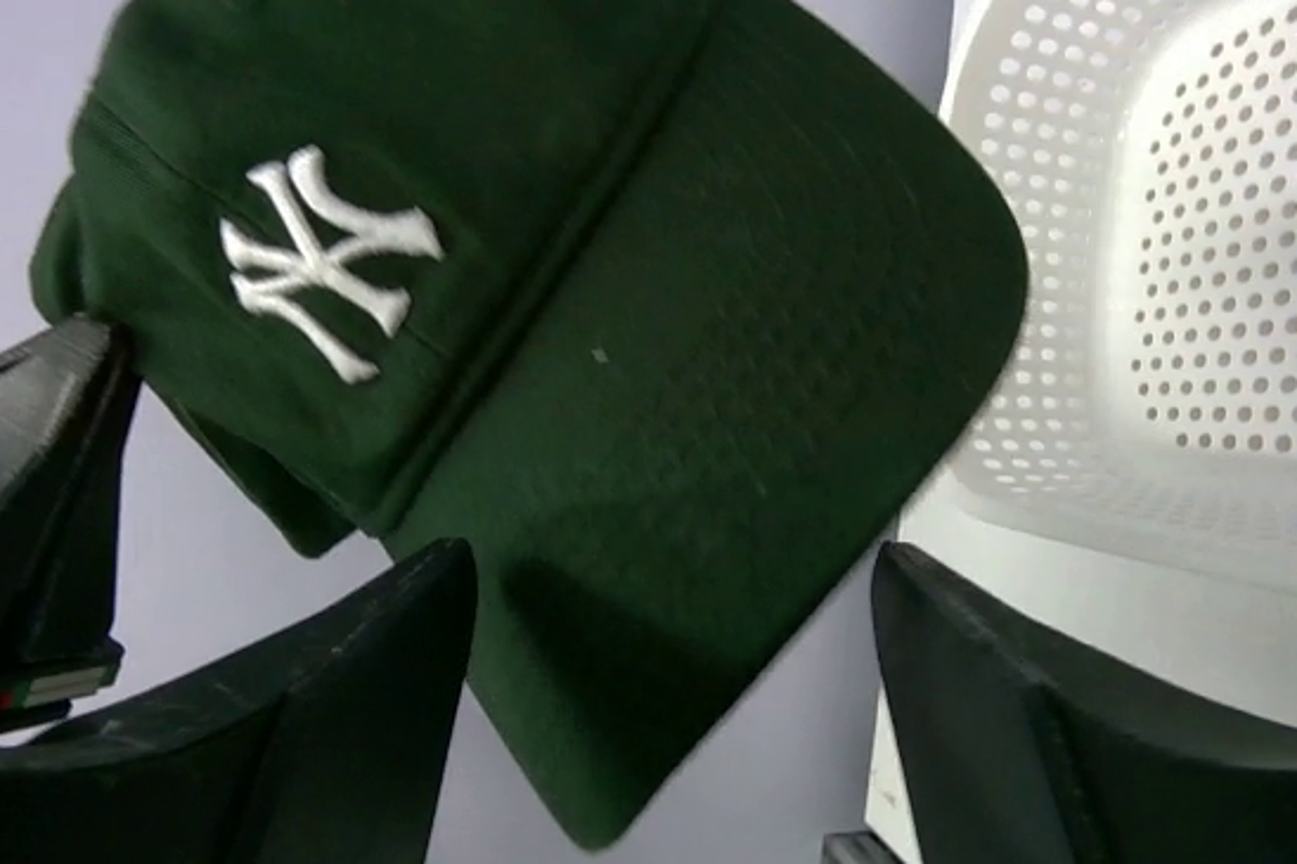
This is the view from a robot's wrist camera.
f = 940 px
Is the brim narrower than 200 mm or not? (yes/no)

yes

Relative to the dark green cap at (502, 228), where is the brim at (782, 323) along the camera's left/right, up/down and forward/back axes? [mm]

44 to the right, then 17 down, then 11 back

